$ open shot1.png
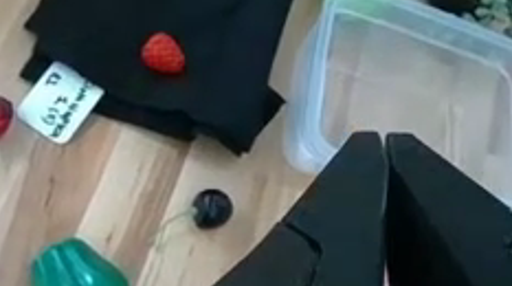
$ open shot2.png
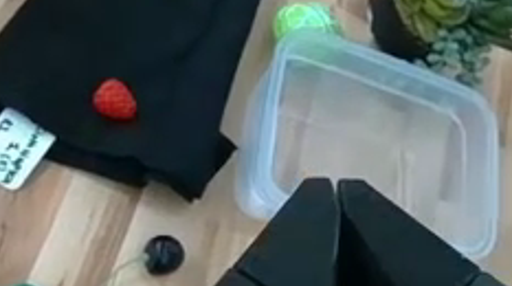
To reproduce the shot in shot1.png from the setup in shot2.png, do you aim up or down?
down

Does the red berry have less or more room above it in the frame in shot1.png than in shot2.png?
less

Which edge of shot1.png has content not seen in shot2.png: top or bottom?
bottom

